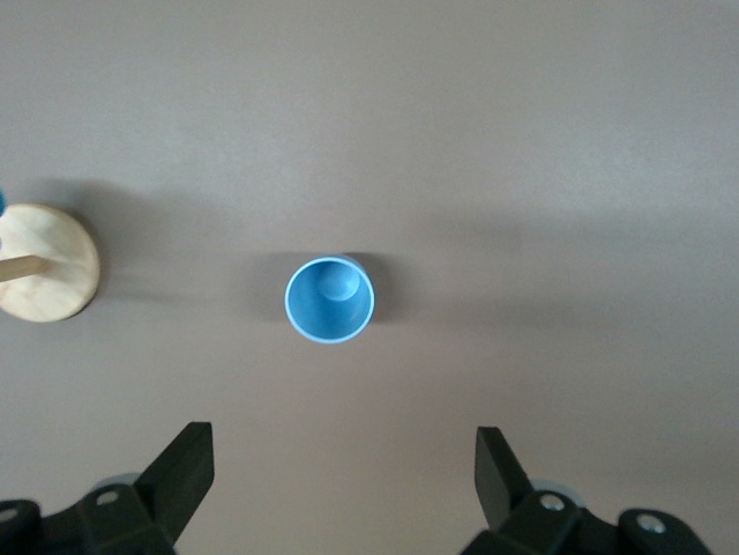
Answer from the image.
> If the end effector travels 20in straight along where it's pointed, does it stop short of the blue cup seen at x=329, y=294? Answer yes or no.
no
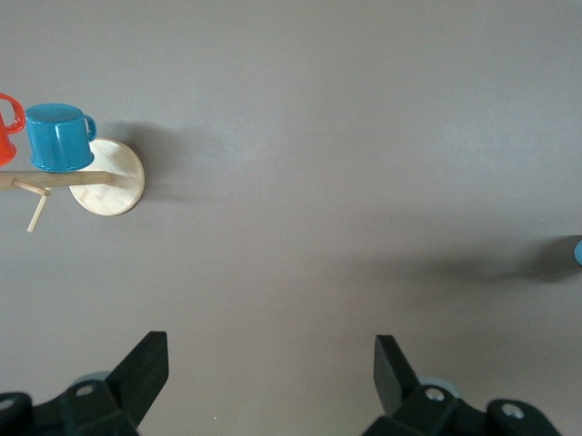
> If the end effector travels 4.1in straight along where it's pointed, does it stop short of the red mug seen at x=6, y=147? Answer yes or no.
yes
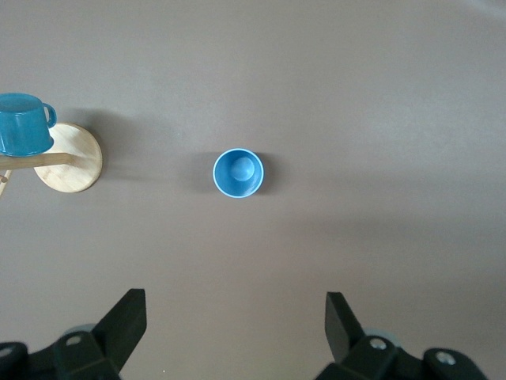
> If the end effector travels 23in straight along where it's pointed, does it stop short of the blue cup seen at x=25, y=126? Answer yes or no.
no
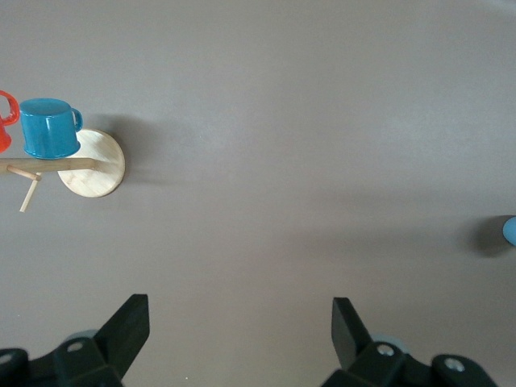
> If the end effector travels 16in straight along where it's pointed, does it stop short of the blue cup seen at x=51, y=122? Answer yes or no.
no
